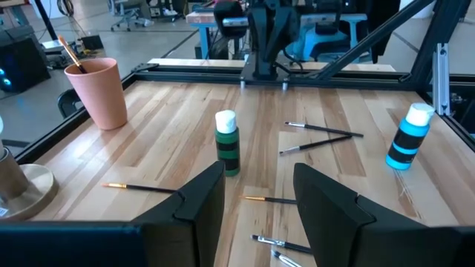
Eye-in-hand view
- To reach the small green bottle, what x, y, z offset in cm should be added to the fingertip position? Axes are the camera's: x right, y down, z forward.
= (-2.6, -2.3, 20.9)
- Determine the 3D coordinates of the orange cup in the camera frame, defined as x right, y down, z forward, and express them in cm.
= (-24.6, -8.7, 41.3)
